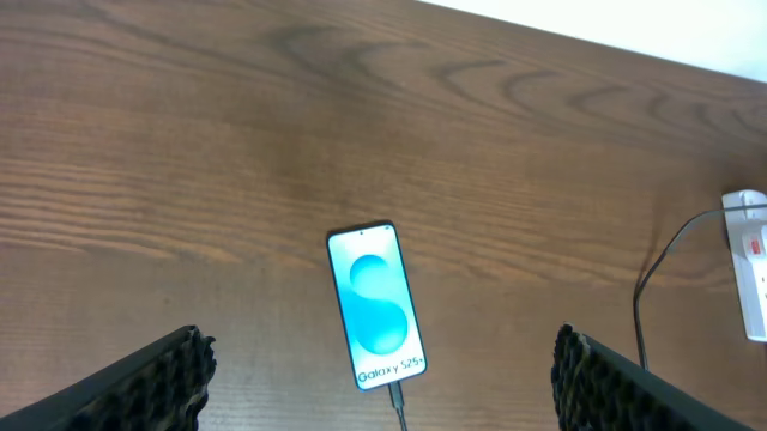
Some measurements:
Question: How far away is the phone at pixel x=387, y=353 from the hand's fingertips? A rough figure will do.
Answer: 311 millimetres.

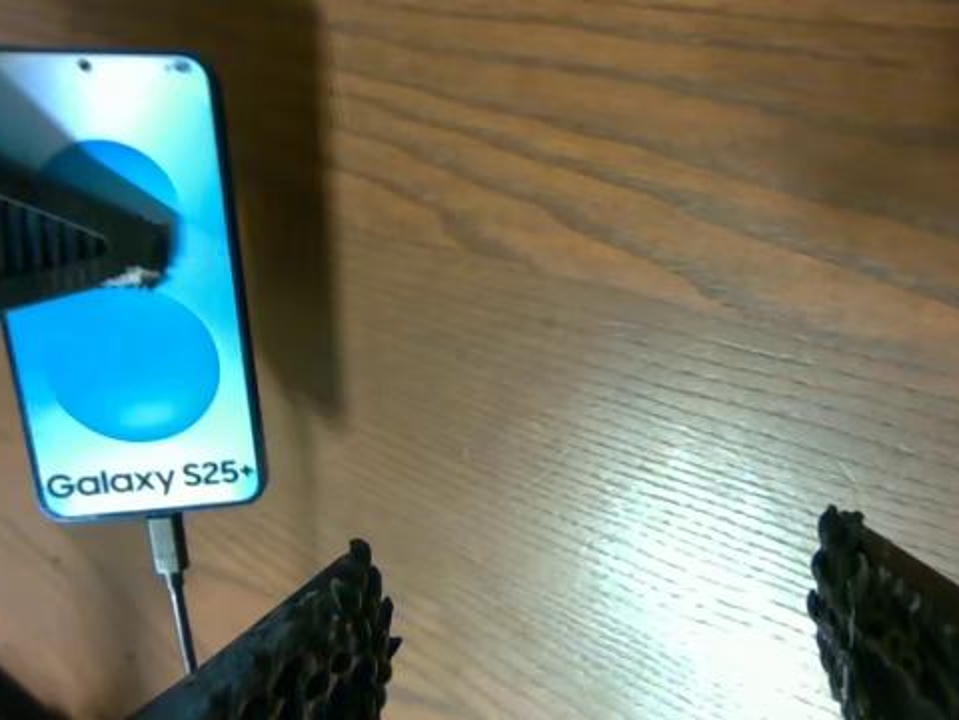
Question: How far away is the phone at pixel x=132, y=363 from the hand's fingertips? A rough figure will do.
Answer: 199 millimetres.

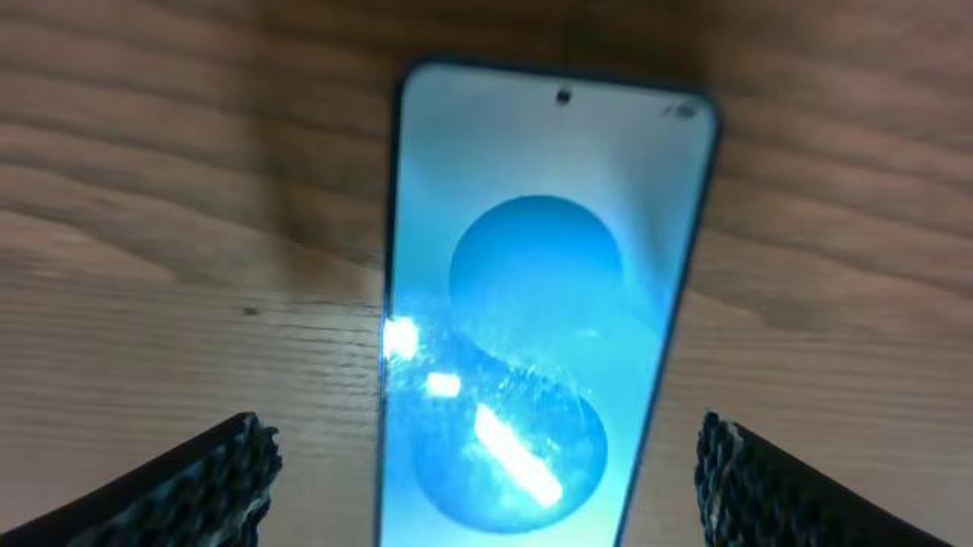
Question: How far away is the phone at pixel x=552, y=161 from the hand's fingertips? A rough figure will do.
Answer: 64 millimetres.

